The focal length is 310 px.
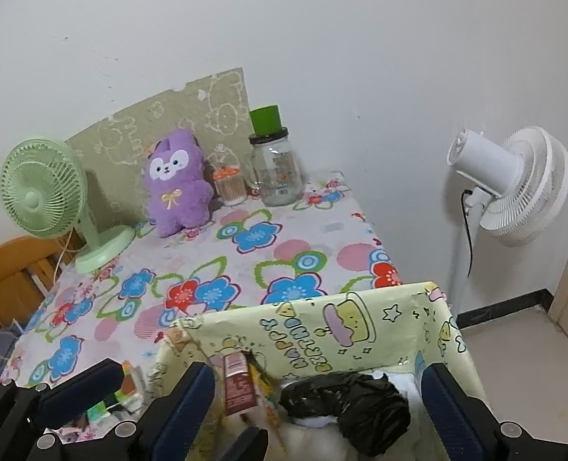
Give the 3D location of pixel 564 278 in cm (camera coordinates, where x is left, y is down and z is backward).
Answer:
(-108.2, 13.0, -81.3)

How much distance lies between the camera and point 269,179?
0.552m

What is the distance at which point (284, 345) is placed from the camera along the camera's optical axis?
0.688 ft

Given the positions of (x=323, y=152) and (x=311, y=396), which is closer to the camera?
(x=311, y=396)

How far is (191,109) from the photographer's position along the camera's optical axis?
0.620 meters

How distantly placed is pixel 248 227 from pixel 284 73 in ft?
1.118

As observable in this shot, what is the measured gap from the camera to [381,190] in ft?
2.376

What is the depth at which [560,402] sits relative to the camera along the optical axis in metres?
0.607

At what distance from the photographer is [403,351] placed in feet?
0.682

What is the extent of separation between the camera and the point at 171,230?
59.0 centimetres

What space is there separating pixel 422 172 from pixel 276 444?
2.323 feet

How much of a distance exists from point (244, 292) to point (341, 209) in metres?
0.231

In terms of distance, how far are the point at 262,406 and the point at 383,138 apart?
25.51 inches

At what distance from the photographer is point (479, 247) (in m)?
0.834

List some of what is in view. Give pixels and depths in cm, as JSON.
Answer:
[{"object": "bin", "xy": [370, 313], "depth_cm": 19.5}, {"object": "purple plush", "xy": [178, 183], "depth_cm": 57.6}]

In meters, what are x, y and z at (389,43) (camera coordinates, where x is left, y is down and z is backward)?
(-0.211, -0.423, -0.555)

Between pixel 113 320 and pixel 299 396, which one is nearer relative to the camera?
pixel 299 396

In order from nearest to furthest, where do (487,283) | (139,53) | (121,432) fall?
1. (121,432)
2. (139,53)
3. (487,283)
